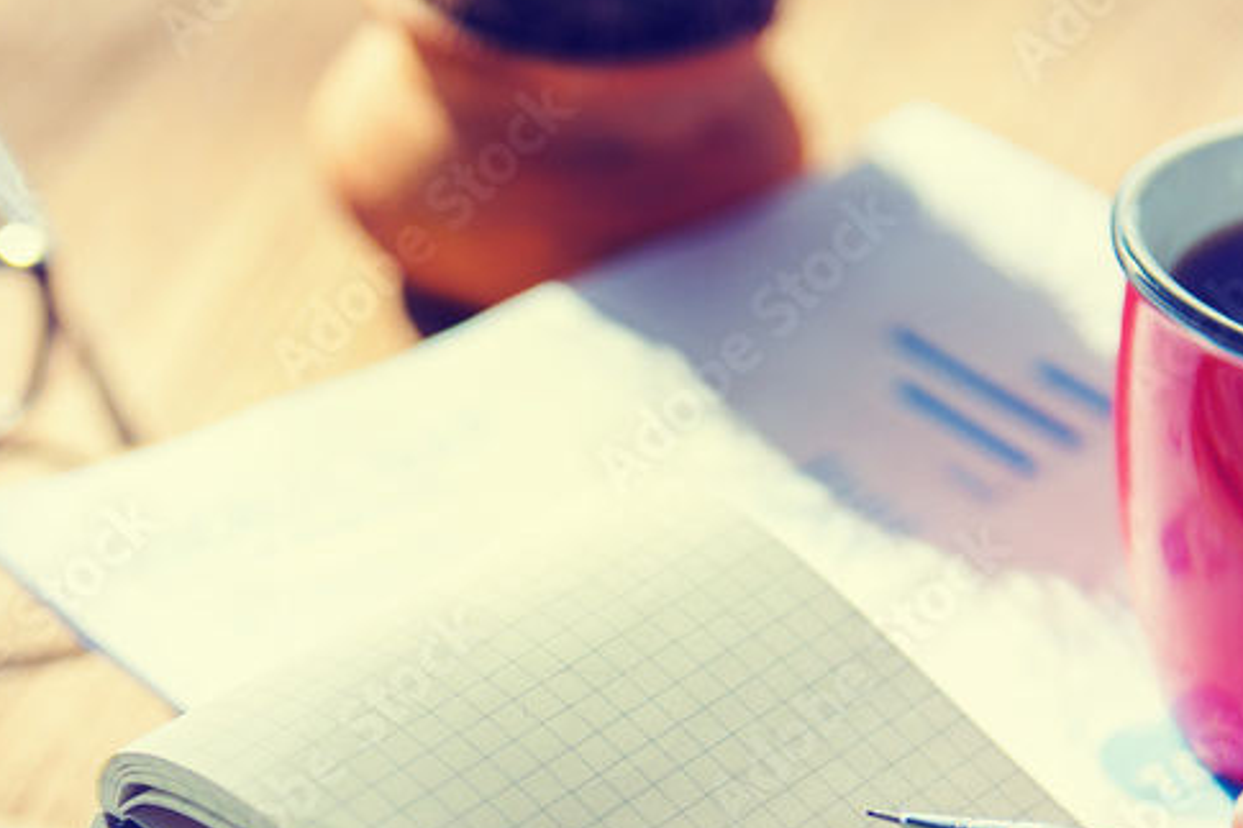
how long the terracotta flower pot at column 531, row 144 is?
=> 83 millimetres.
